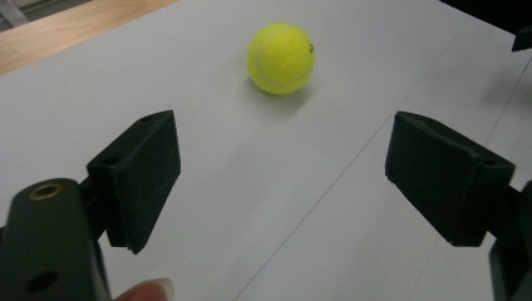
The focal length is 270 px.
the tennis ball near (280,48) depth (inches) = 9
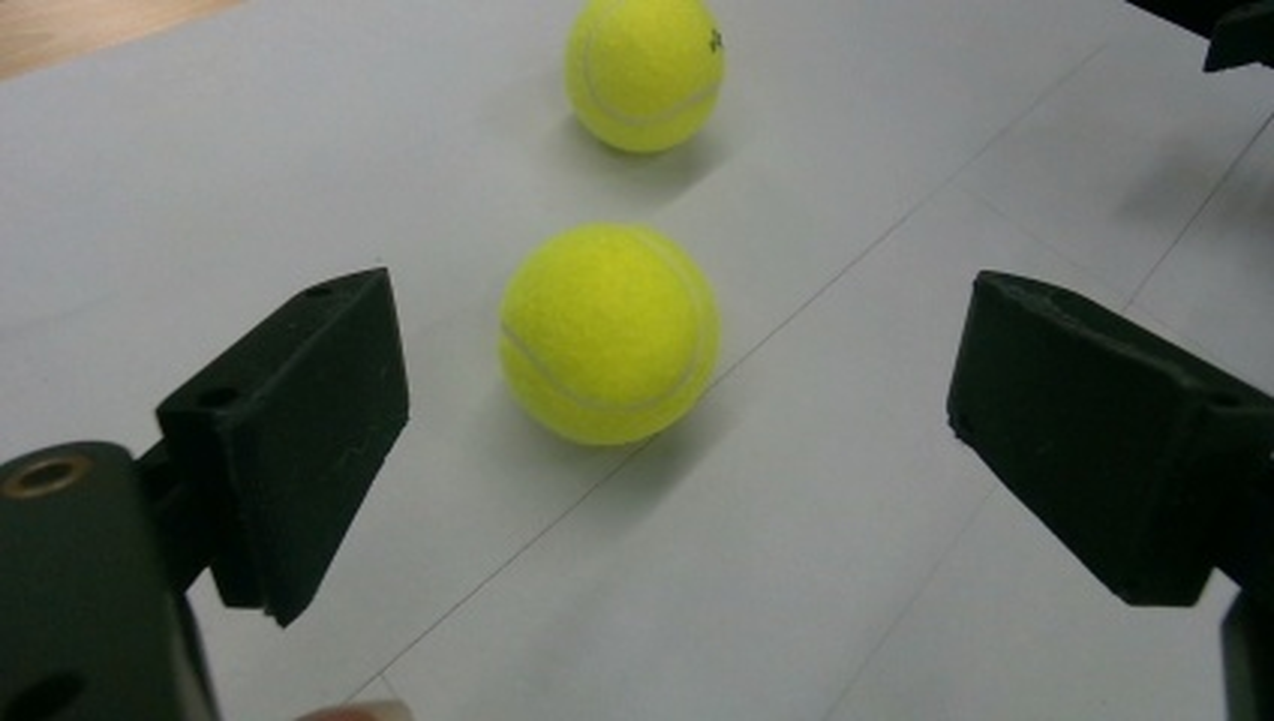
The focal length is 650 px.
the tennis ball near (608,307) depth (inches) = 7
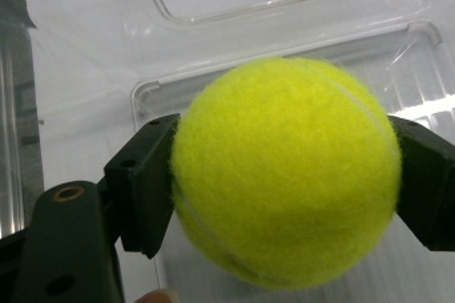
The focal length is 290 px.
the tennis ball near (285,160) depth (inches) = 3
